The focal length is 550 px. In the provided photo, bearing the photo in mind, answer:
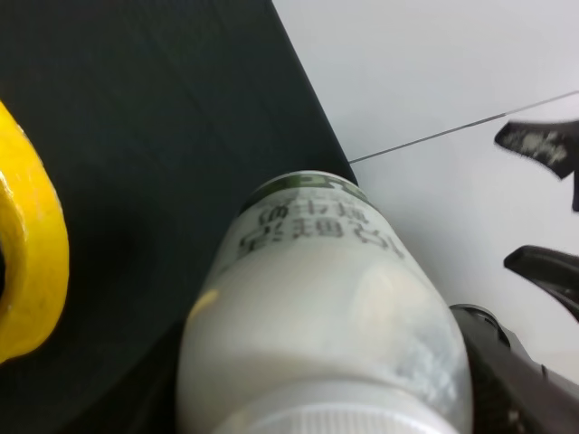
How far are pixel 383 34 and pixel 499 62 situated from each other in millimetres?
122

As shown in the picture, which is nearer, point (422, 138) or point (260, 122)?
point (260, 122)

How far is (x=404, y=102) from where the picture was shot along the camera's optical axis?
2.020 ft

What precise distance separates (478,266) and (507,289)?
0.156ft

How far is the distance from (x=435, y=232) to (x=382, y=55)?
234 millimetres

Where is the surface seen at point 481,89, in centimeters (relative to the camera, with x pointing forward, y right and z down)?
(58.1, 19.7, -13.7)

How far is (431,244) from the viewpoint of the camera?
707 millimetres

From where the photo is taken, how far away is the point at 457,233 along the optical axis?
68.5 cm

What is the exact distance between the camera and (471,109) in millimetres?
596

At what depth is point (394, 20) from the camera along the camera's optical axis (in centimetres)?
57.7

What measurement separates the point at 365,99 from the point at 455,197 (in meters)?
0.16

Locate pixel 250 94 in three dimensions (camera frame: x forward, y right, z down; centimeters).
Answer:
(44.4, -3.6, -10.2)

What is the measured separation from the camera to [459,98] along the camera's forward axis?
1.948 feet

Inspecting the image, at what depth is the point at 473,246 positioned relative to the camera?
68.5 centimetres

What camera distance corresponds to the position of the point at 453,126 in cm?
61.2

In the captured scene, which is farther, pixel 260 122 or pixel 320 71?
pixel 320 71
